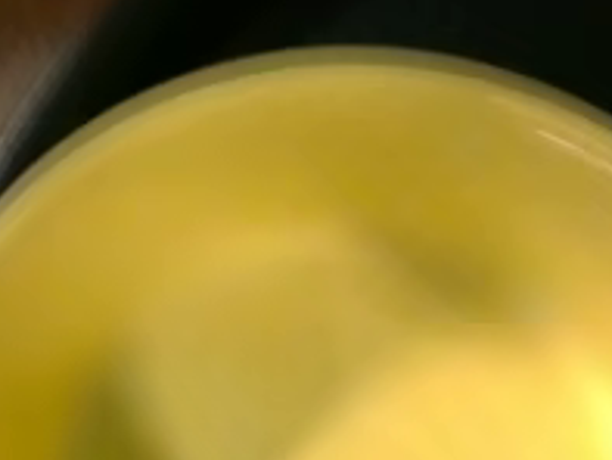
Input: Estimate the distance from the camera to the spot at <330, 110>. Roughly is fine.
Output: 14 centimetres
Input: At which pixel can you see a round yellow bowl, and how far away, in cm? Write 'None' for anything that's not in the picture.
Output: <495, 442>, 17 centimetres
